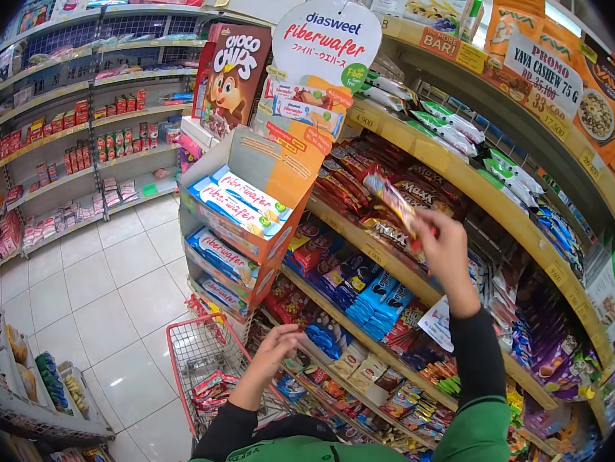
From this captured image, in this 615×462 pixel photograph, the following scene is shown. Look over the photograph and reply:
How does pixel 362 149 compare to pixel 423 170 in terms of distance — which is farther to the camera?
pixel 362 149

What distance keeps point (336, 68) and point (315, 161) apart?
0.12 meters

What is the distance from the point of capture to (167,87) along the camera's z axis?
129.9cm

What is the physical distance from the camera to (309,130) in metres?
0.29

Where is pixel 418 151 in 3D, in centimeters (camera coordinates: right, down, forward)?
(16.3, -11.7, 30.8)

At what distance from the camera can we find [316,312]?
727 mm

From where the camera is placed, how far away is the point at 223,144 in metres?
0.32

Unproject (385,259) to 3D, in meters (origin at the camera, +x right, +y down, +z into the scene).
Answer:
(0.143, 0.052, 0.417)

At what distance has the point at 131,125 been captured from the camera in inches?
44.15

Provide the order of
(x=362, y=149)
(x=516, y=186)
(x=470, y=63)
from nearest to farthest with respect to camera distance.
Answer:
(x=470, y=63) → (x=516, y=186) → (x=362, y=149)

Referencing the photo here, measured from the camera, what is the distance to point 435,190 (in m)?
0.43

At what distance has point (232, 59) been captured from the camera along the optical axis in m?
0.34

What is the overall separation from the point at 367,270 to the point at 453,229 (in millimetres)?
324

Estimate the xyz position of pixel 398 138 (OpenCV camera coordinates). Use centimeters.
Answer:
(13.8, -14.1, 32.1)

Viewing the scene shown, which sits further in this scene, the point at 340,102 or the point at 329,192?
the point at 329,192

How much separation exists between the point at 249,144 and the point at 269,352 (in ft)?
1.03

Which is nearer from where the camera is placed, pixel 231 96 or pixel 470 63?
pixel 470 63

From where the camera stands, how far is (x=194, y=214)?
289mm

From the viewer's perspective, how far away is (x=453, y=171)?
0.944ft

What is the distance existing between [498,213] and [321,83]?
0.30 metres

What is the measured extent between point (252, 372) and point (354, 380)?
0.46 m

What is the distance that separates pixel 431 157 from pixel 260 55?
0.32 metres

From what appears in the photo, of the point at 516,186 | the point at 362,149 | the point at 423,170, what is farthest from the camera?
the point at 362,149
